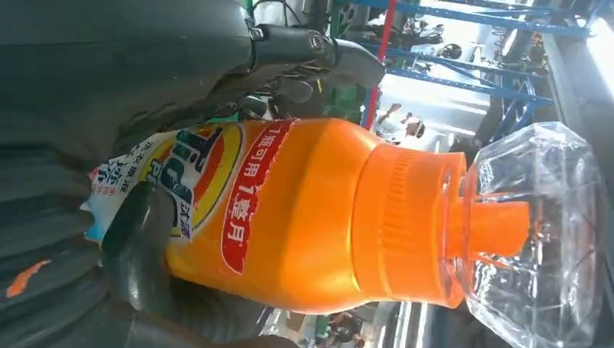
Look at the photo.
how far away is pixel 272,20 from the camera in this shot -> roughly 715 millimeters
